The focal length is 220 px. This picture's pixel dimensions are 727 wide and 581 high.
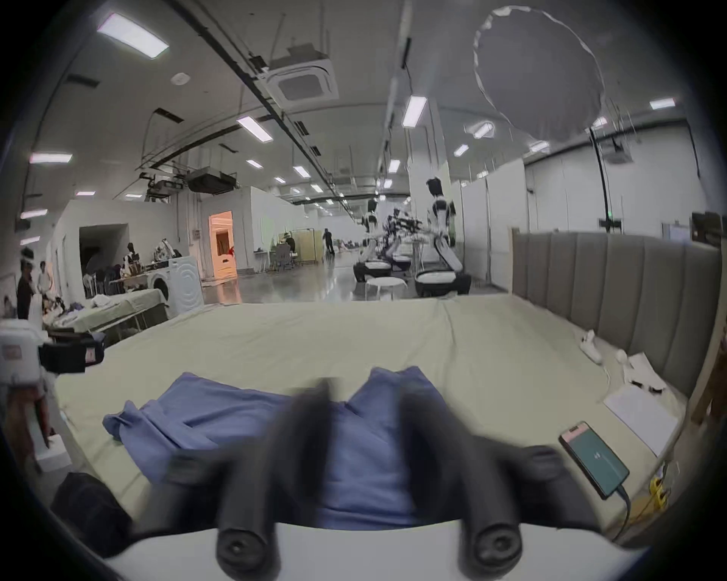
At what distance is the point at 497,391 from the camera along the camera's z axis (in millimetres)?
358

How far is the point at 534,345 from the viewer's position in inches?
19.43

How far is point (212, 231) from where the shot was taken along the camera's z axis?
6.72m

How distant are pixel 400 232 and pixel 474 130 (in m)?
5.61

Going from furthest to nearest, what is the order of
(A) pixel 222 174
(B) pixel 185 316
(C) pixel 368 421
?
(A) pixel 222 174 → (B) pixel 185 316 → (C) pixel 368 421

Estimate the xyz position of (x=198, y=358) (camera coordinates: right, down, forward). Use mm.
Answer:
(-525, 215, 538)

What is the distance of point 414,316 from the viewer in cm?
86.9

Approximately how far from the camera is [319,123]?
609.2 cm

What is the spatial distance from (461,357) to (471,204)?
153.62 inches

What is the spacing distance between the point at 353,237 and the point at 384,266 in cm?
467.7

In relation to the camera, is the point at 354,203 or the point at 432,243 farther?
the point at 354,203

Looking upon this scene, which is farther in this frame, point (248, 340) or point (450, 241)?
point (450, 241)

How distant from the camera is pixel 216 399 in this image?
0.36 m

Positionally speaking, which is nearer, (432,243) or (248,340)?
(248,340)

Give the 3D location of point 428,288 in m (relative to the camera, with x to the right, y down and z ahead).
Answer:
(0.800, -0.026, 2.564)

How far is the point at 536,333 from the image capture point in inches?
21.96

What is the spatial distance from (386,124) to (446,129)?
2.62 meters

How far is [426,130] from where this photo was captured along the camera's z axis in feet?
17.10

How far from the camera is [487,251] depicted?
319.6 centimetres

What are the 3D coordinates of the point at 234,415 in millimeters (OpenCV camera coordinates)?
(-247, 238, 320)

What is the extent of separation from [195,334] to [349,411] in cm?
79.2

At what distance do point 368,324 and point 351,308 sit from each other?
23.0 centimetres

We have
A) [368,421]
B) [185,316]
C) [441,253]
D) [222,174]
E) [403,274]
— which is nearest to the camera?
[368,421]
